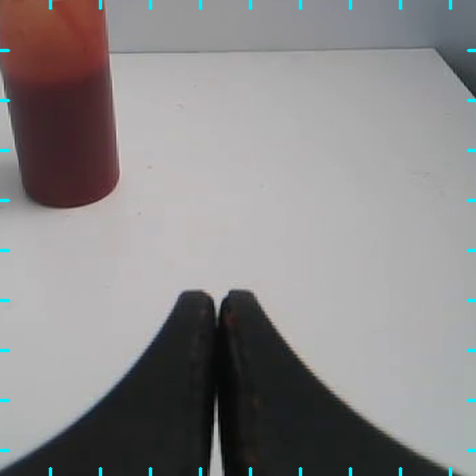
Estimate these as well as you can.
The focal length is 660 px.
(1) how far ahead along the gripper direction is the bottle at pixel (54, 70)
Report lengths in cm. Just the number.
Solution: 33.3
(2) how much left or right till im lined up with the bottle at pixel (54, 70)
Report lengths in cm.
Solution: 9.8 to the left
